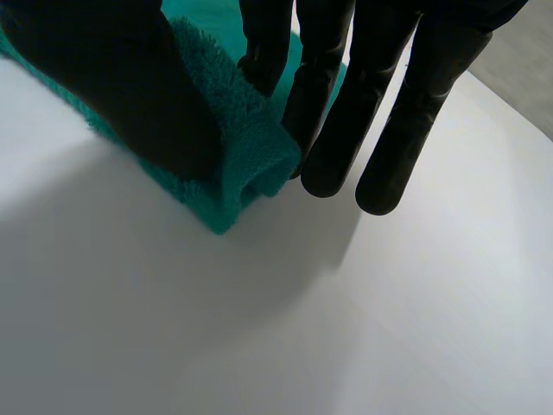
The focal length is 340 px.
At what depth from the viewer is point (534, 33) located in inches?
18.54

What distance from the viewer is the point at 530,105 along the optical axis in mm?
517

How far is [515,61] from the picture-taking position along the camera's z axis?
1.634 ft

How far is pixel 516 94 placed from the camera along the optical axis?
1.703ft
